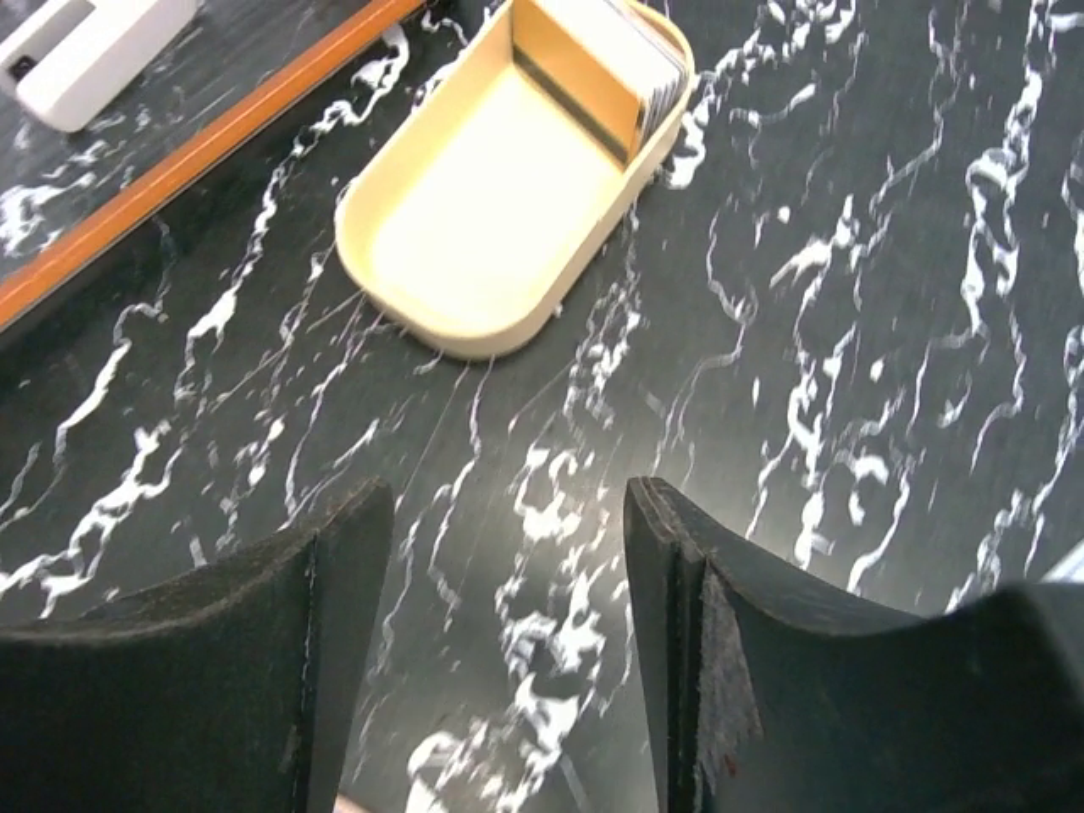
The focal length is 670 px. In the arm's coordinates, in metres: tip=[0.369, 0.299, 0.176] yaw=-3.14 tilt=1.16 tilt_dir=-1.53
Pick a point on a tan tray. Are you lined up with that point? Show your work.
Tan tray: at (483, 207)
Spot straight below the gripper: (542, 545)
Offset right in the image: about -0.029 m
Offset up in the image: about 0.166 m
Image right, in the arm's axes = (cos(yaw), sin(yaw)) = (cos(-3.14), sin(-3.14)) = (-1.000, -0.002)
Image up, in the arm's axes = (-sin(yaw), cos(yaw)) = (0.002, -1.000)
Move = offset right * image right + offset up * image up = -0.029 * (-1.000, -0.002) + 0.166 * (0.002, -1.000) = (0.029, -0.166) m
Target = tip + move = (0.369, 0.299) + (0.029, -0.166) = (0.398, 0.133) m
Length of the move = sqrt(0.029^2 + (-0.166)^2) = 0.169 m
Lined up (within 0.02 m)? 0.169 >= 0.02, so no
